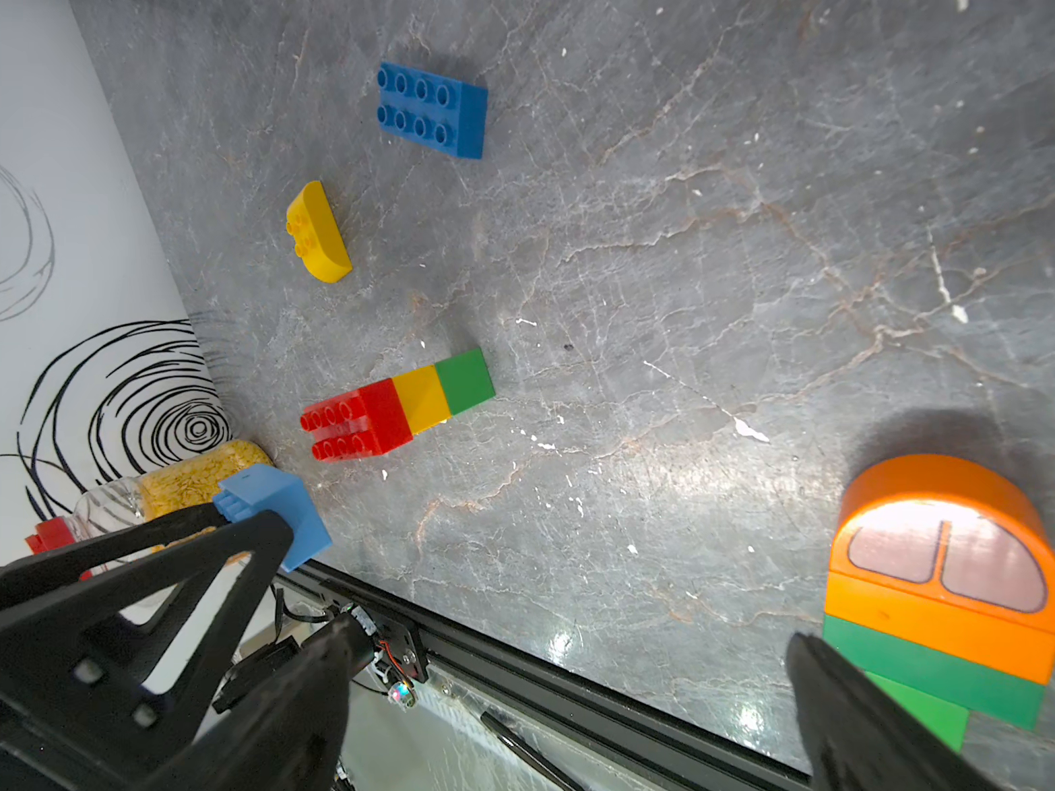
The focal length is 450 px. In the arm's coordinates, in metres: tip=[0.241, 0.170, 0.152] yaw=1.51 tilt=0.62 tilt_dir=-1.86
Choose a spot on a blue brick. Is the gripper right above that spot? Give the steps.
Blue brick: pixel (432, 108)
Where the gripper would land: (754, 431)
Offset right in the picture ≈ -0.173 m
Offset up in the picture ≈ 0.137 m
Picture right, in the arm's axes = (cos(yaw), sin(yaw)) = (cos(1.51), sin(1.51)) = (0.061, 0.998)
Picture up, in the arm's axes = (-sin(yaw), cos(yaw)) = (-0.998, 0.061)
Move = offset right × picture right + offset up × picture up = -0.173 × (0.061, 0.998) + 0.137 × (-0.998, 0.061) = (-0.147, -0.164) m
Target = tip + move = (0.241, 0.170) + (-0.147, -0.164) = (0.094, 0.006) m
Distance to move = √((-0.147)² + (-0.164)²) = 0.220 m
Lined up (within 0.02 m)? 0.220 ≥ 0.02, so no
